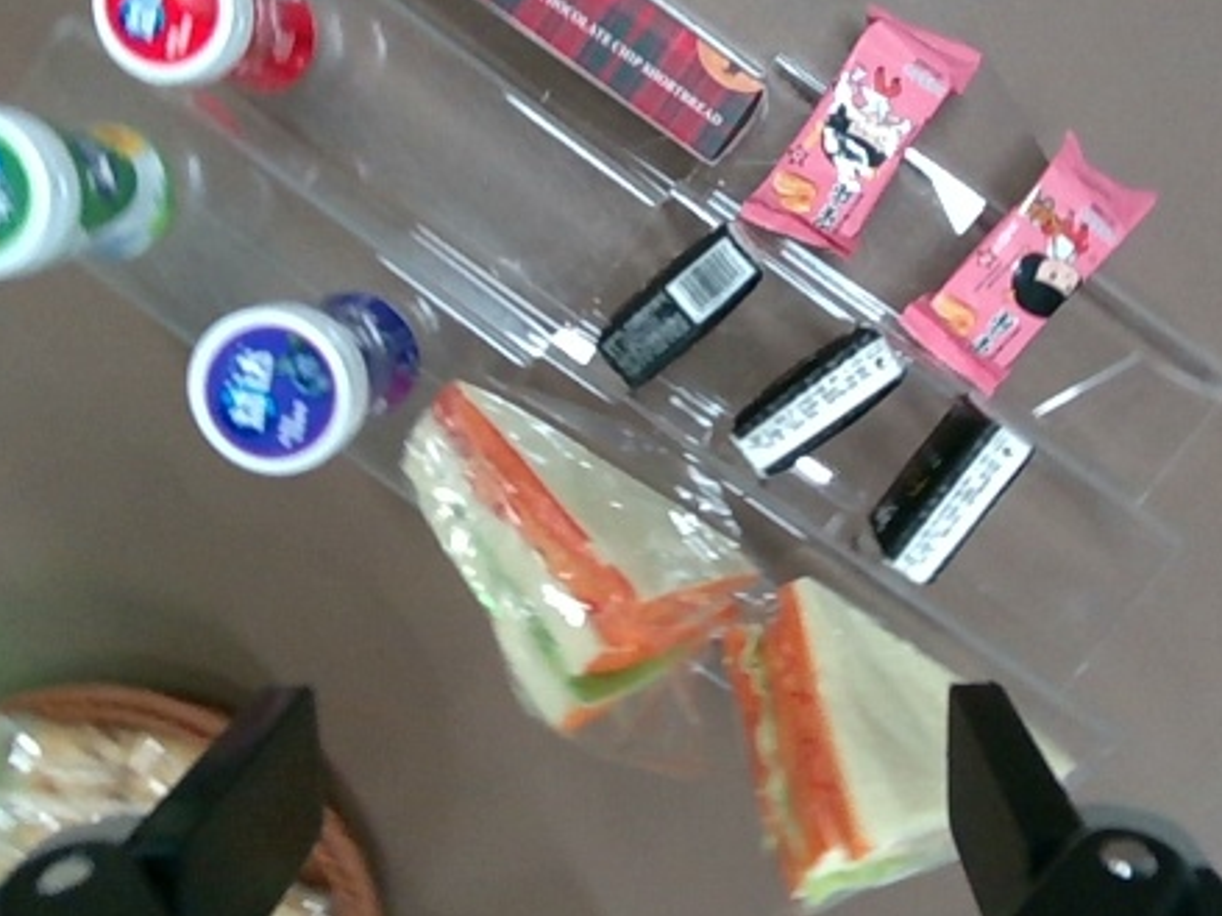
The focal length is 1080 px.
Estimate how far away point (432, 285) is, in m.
0.569
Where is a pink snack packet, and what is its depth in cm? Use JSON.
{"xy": [900, 73], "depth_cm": 49.4}
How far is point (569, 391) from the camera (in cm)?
57.4
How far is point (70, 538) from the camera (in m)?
0.603
